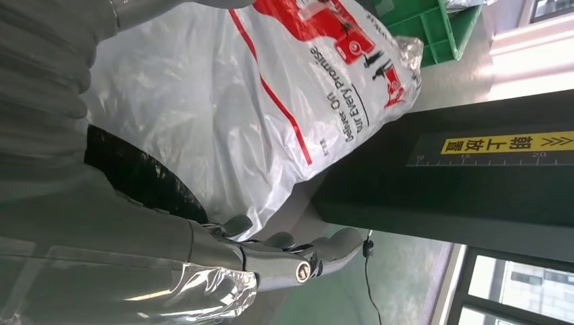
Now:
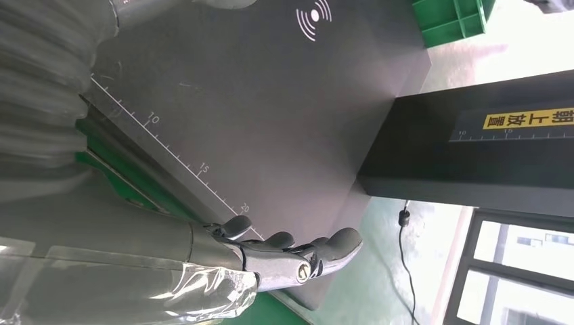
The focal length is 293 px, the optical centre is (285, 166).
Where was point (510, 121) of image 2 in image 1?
[468, 146]
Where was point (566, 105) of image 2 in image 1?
[525, 131]
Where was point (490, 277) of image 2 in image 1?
[486, 316]
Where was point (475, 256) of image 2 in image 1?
[470, 292]
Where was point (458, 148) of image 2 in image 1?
[414, 173]
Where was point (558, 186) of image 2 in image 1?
[511, 218]
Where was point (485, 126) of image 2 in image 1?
[443, 151]
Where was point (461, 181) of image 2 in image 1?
[413, 209]
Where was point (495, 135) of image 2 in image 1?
[452, 160]
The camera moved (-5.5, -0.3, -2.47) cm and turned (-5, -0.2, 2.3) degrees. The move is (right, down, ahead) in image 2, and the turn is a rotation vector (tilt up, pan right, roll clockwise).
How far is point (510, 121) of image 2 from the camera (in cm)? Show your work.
In image 1: (468, 146)
Lens distortion: small
With the camera's turn undone = (468, 146) rotated by (5, 0.2, -2.3) degrees = (470, 113)
Disparity in x = 470 − 510 = -40 px
Pixels from centre = 470 − 285 = 185 px
Depth = (focal length × move right − pixels from centre × move ahead) / disparity = (293 × (-5.5) − 185 × (-2.47)) / (-40) = (-1611.5 − (-456.95)) / (-40) = -1154.55 / (-40) = 28.9 cm
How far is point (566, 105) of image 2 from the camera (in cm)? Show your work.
In image 1: (525, 131)
Lens distortion: small
With the camera's turn undone = (525, 131) rotated by (5, 0.2, -2.3) degrees = (528, 95)
Disparity in x = 528 − 566 = -38 px
Pixels from centre = 528 − 285 = 243 px
Depth = (focal length × move right − pixels from centre × move ahead) / disparity = (293 × (-5.5) − 243 × (-2.47)) / (-38) = (-1611.5 − (-600.21)) / (-38) = -1011.29 / (-38) = 26.6 cm
